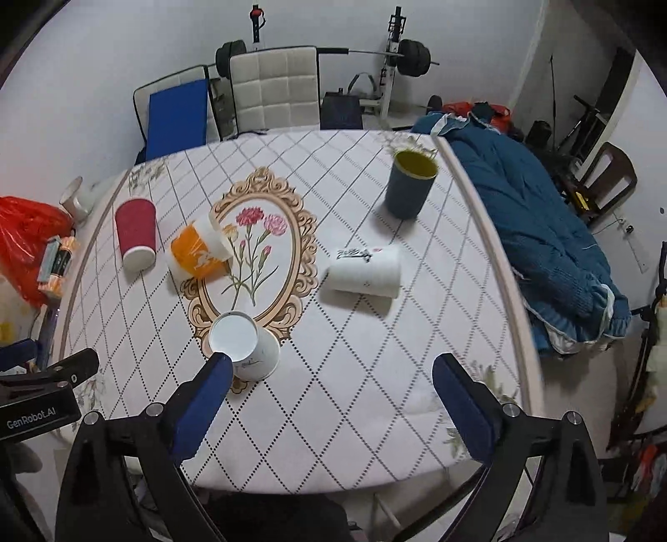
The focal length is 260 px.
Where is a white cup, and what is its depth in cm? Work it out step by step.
Pixel: (365, 271)
Opposite edges: (329, 262), (401, 272)
Size in the image = √((401 - 329)² + (272 - 262)²) = 73 px
Actual size ≈ 8.4 cm
Depth = focal length · actual size / size in the image = 260 · 8.4 / 73 = 29.9 cm
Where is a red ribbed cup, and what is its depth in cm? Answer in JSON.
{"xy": [136, 238], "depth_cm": 30.2}
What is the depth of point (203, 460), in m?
0.216
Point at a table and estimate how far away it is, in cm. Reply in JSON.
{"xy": [375, 396], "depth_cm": 26.4}
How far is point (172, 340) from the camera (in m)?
0.282
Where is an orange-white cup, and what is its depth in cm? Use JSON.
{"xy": [198, 250], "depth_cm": 28.0}
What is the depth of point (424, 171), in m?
0.317
